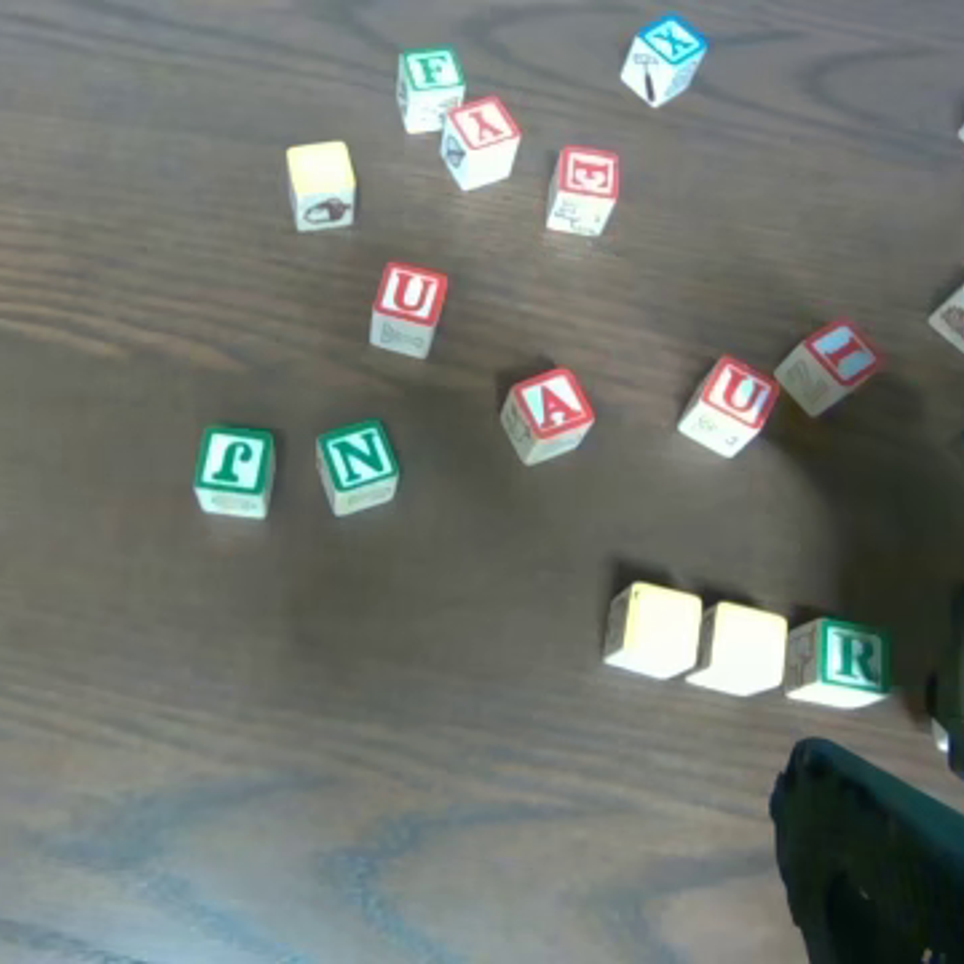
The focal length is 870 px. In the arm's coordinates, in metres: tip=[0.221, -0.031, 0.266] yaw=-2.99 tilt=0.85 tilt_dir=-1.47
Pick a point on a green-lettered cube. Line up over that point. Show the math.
Green-lettered cube: pixel (239, 453)
Where the gripper would land: (317, 829)
Offset right in the image: about -0.038 m
Offset up in the image: about 0.150 m
Image right, in the arm's axes = (cos(yaw), sin(yaw)) = (cos(-2.99), sin(-2.99)) = (-0.989, -0.151)
Image up, in the arm's axes = (-sin(yaw), cos(yaw)) = (0.151, -0.989)
Move = offset right * image right + offset up * image up = -0.038 * (-0.989, -0.151) + 0.150 * (0.151, -0.989) = (0.060, -0.143) m
Goal = tip + move = (0.221, -0.031) + (0.060, -0.143) = (0.281, -0.174) m
Distance to move = sqrt(0.060^2 + (-0.143)^2) = 0.155 m
Lined up before moving (within 0.02 m)? 0.155 >= 0.02, so no
